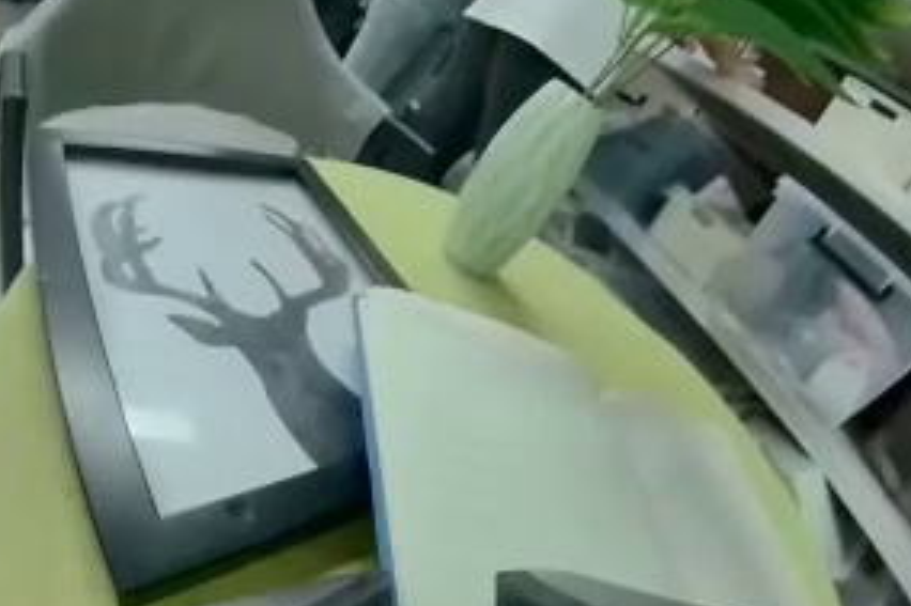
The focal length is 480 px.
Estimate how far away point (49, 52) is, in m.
0.370
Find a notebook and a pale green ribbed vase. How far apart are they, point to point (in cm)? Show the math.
Notebook: at (502, 456), depth ≈ 14.2 cm
Pale green ribbed vase: at (530, 165), depth ≈ 26.4 cm
Gap across the image ≈ 13.8 cm
Depth gap = 26.4 - 14.2 = 12.2 cm
Distance = √(gap across the image² + depth gap²) = √(13.8² + 12.2²) = 18.4 cm
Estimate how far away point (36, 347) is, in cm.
12.3
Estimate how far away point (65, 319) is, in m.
0.125
